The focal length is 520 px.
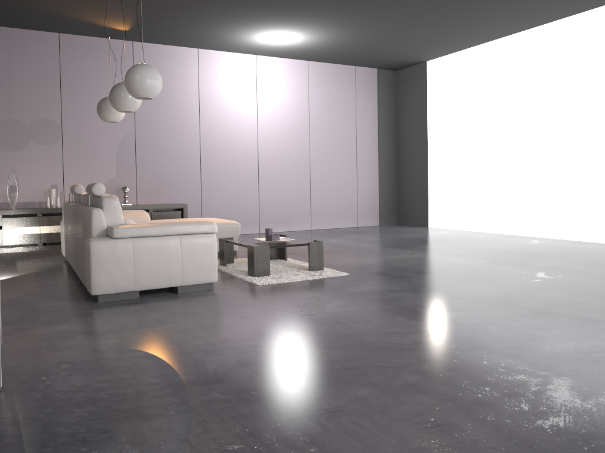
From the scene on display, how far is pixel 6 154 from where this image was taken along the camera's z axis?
706cm

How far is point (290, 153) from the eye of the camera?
9108 mm

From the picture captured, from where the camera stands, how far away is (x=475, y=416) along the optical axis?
1.81 m

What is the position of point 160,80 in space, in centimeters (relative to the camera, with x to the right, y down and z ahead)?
(-118, -101, 438)

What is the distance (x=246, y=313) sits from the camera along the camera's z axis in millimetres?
3325

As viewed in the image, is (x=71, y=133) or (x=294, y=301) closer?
(x=294, y=301)

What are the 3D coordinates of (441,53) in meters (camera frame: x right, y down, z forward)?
(2.35, -2.50, 8.86)

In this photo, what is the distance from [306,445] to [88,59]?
23.7 ft

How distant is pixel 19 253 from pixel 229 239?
10.5 ft

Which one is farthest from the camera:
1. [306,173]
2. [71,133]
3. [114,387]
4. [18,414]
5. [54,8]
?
[306,173]

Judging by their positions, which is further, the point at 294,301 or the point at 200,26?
the point at 200,26

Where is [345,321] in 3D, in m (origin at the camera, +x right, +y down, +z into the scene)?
(0.26, 0.71, 3.10)

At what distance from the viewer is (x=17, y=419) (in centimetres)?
185

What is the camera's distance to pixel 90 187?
4089 millimetres

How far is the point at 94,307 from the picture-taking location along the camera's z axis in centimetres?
356

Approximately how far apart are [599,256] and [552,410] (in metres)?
4.34

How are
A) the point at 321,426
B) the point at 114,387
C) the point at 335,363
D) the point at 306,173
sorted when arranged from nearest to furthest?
the point at 321,426
the point at 114,387
the point at 335,363
the point at 306,173

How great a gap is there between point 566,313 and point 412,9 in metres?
4.60

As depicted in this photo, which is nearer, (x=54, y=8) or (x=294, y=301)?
(x=294, y=301)

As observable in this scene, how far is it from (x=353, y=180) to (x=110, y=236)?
641 centimetres

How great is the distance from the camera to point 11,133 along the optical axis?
7.08m

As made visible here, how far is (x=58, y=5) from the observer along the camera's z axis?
20.4 feet

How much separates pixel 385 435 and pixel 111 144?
6.93 m
